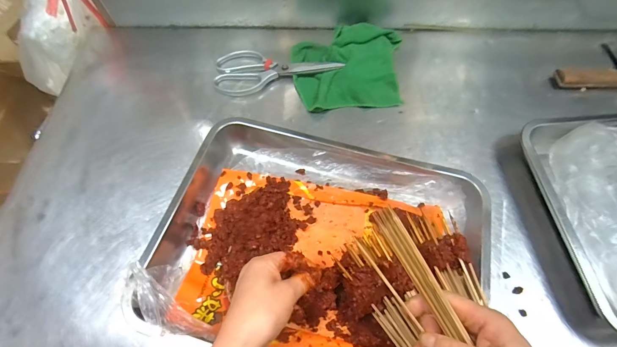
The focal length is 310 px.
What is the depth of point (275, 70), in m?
0.531
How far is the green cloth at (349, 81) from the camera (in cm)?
53.6
